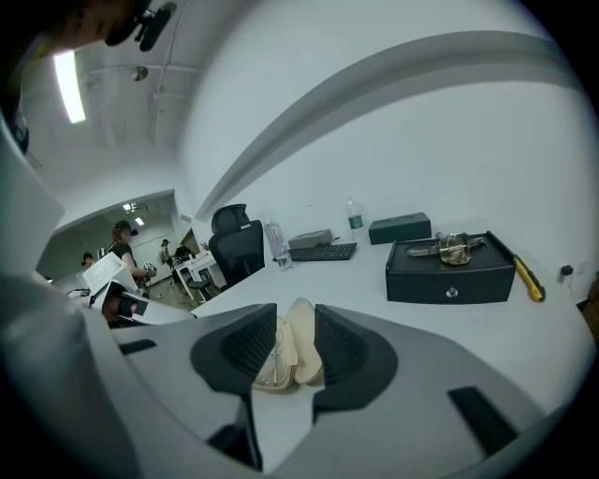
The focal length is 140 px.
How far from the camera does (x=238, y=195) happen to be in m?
1.328

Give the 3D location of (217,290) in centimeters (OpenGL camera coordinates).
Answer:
(-146.5, -99.5, -230.7)

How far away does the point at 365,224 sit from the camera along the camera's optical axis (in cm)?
69.5

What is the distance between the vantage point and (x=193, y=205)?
6.796ft

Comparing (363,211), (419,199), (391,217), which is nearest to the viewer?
(419,199)

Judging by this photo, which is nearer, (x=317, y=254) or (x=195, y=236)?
(x=317, y=254)

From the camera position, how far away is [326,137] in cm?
65.0

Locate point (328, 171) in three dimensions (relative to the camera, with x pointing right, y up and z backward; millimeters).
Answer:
(167, 347, -716)

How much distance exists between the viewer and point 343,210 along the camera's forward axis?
2.449ft

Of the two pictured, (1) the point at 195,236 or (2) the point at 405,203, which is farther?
(1) the point at 195,236

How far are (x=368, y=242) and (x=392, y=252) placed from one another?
326mm

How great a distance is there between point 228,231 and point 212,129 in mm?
1029

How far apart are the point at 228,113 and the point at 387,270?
4.420ft

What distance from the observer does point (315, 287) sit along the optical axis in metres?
0.412

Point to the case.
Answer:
(297, 353)

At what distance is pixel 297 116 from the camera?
634 mm

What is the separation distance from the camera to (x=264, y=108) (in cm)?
63.0

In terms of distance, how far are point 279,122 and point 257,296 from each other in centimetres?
85.2
